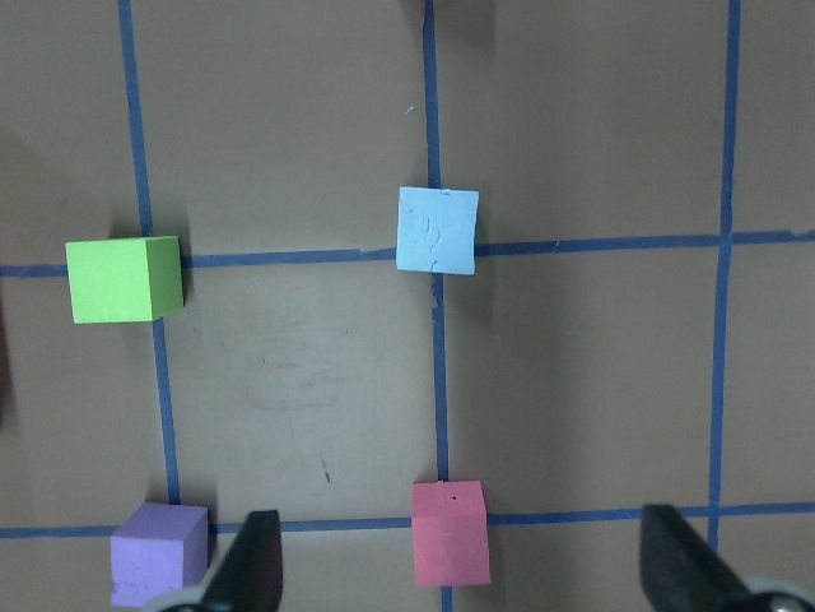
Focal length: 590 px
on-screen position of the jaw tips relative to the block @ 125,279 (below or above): below
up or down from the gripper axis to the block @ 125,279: up
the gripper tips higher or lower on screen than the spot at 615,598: higher
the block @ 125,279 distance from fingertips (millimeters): 377
